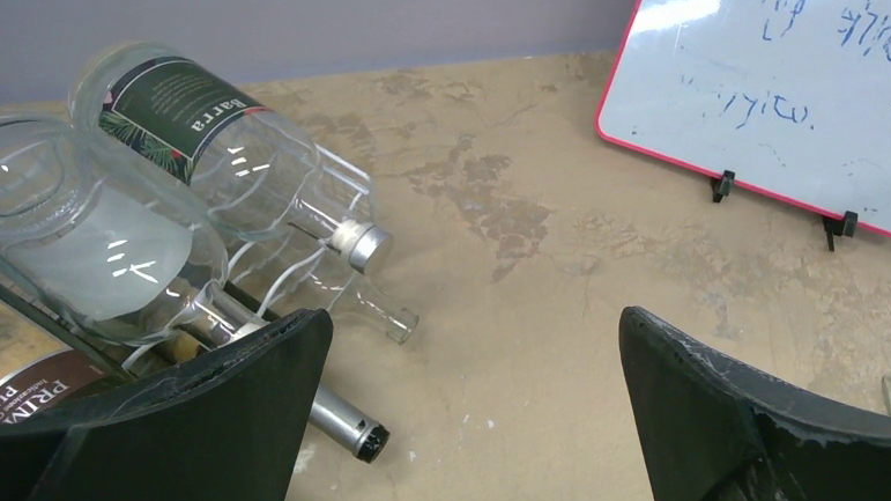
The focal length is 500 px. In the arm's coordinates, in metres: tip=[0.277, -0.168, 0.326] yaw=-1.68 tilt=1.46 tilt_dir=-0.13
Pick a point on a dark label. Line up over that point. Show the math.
Dark label: at (171, 103)
Going straight down, the gripper lands at: (425, 491)
Offset right in the image ≈ -0.191 m
Offset up in the image ≈ 0.191 m
Image right, in the arm's axes = (cos(yaw), sin(yaw)) = (cos(-1.68), sin(-1.68)) = (-0.109, -0.994)
Image up, in the arm's axes = (-sin(yaw), cos(yaw)) = (0.994, -0.109)
Move = offset right * image right + offset up * image up = -0.191 * (-0.109, -0.994) + 0.191 * (0.994, -0.109) = (0.211, 0.169) m
New position = tip + move = (0.277, -0.168) + (0.211, 0.169) = (0.488, 0.001) m
Distance to move = sqrt(0.211^2 + 0.169^2) = 0.270 m
Lined up to begin with (within 0.02 m)? 0.270 >= 0.02, so no
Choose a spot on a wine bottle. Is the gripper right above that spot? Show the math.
Wine bottle: at (215, 138)
Going straight down, the gripper lands at: (425, 491)
Offset right in the image ≈ -0.158 m
Offset up in the image ≈ 0.171 m
Image right, in the arm's axes = (cos(yaw), sin(yaw)) = (cos(-1.68), sin(-1.68)) = (-0.109, -0.994)
Image up, in the arm's axes = (-sin(yaw), cos(yaw)) = (0.994, -0.109)
Move = offset right * image right + offset up * image up = -0.158 * (-0.109, -0.994) + 0.171 * (0.994, -0.109) = (0.187, 0.138) m
New position = tip + move = (0.277, -0.168) + (0.187, 0.138) = (0.464, -0.030) m
Distance to move = sqrt(0.187^2 + 0.138^2) = 0.232 m
Lined up (within 0.02 m)? 0.232 >= 0.02, so no
